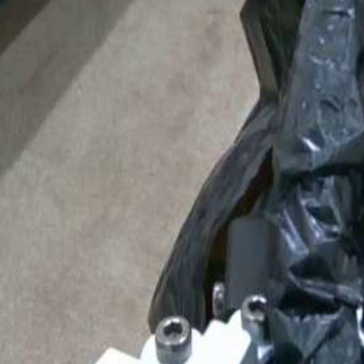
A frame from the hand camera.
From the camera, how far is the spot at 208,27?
102.4 centimeters
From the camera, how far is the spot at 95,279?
68.3 centimeters
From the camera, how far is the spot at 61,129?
82.7 centimeters
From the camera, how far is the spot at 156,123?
85.7 centimeters
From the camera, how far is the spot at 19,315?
64.7 centimeters
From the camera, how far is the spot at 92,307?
66.0 centimeters
